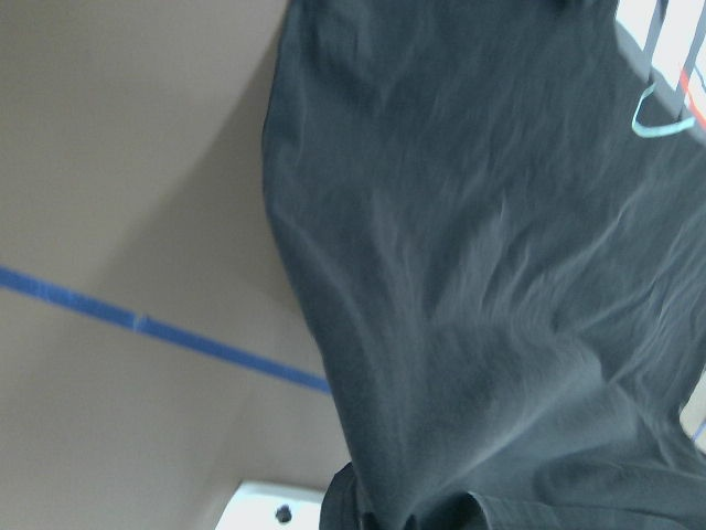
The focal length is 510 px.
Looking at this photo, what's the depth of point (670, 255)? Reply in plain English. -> Roughly 46.5 cm from the viewpoint.
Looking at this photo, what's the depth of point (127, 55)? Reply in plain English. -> Roughly 24.7 cm from the viewpoint.
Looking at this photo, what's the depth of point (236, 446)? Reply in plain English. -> Roughly 35.2 cm from the viewpoint.
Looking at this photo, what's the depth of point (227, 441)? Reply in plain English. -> Roughly 34.8 cm from the viewpoint.
